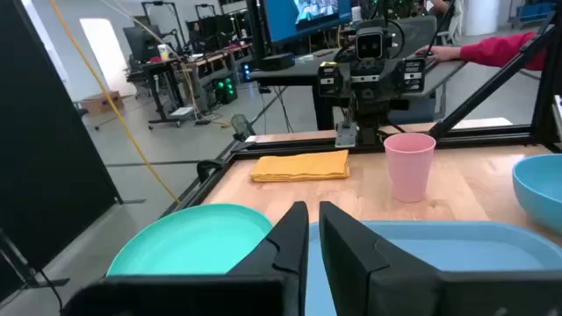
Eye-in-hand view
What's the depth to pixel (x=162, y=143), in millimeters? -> 3786
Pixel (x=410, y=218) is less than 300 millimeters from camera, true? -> no
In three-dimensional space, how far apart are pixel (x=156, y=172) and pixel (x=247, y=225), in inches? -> 110.6
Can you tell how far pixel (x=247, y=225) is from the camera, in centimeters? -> 50.2
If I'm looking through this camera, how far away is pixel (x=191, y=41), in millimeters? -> 4668
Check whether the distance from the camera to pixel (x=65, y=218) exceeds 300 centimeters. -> no
